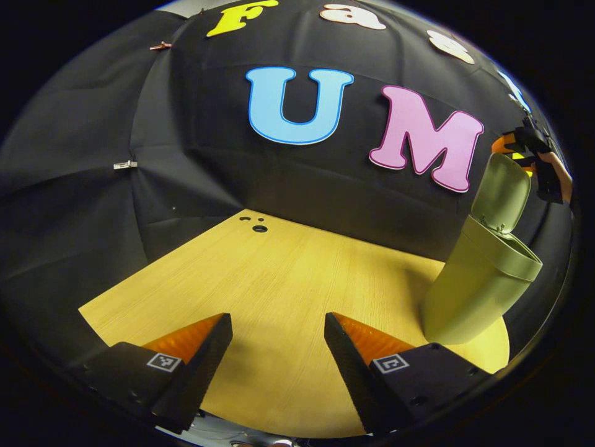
The point at 280,375 is how far from the camera (m)? Answer: 0.226 m
Give the 3D distance separating the point at 213,237 and the point at 372,221. (in m) Answer: 0.536 m
Say the depth of the point at 151,174. (in m) Answer: 0.572 m
Give the range difference of the point at 427,270 relative to the point at 421,311. (in m) Answer: 0.213 m
How far is the point at 421,311 to the point at 340,193 (m)? Answer: 0.473 m
